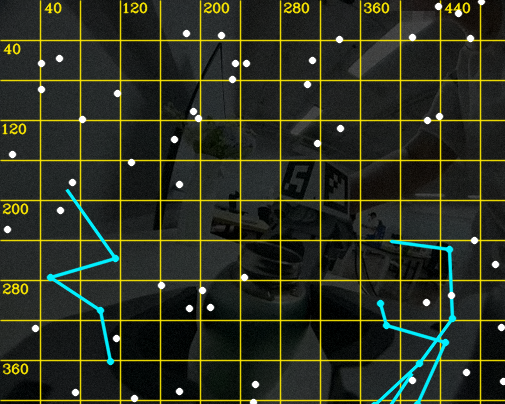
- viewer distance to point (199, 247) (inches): 15
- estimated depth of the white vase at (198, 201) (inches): 15
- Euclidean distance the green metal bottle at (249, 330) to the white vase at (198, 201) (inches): 13
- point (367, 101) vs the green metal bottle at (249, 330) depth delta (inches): 85
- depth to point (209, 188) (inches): 15
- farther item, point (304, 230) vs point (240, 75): point (240, 75)
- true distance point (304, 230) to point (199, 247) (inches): 12
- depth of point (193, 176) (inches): 15
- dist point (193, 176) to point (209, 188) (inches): 2
